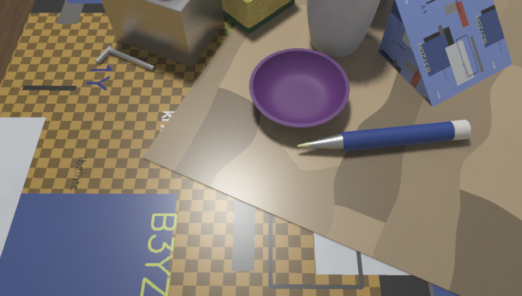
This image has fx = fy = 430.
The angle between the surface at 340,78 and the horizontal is 61°.
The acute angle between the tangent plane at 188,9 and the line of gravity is 0°.
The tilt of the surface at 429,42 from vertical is 51°.
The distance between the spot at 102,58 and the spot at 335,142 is 22.4 cm.
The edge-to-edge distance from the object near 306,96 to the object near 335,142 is 1.0 cm.
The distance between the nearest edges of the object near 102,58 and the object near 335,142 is 15.0 cm.
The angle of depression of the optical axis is 59°.
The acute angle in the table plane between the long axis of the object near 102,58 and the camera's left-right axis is 28°.
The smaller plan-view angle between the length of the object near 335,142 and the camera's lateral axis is 6°.
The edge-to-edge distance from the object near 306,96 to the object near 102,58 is 9.2 cm.
